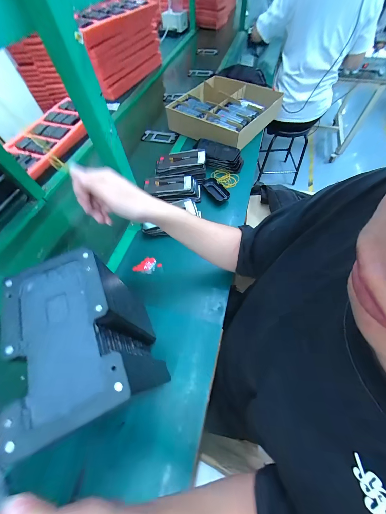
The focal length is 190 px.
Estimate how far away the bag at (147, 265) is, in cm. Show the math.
Endpoints: (133, 271), (155, 258)
Real span ≈ 7.1 cm
Span in the image = √((155 − 133)² + (271 − 258)²) = 26 px
Distance = focal length × real span / span in the image = 190 × 7.1 / 26 = 51.9 cm
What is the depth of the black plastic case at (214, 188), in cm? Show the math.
Endpoints: (205, 180), (227, 200)
Real span ≈ 10.0 cm
Span in the image = √((227 − 205)² + (200 − 180)²) = 30 px
Distance = focal length × real span / span in the image = 190 × 10.0 / 30 = 63.3 cm
